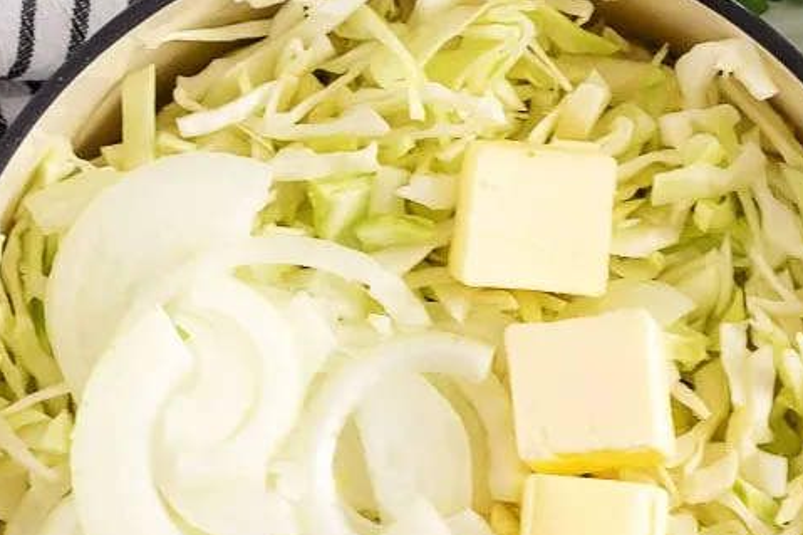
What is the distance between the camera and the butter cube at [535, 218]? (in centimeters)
57.2 cm
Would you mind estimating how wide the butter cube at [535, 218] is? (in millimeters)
38 mm
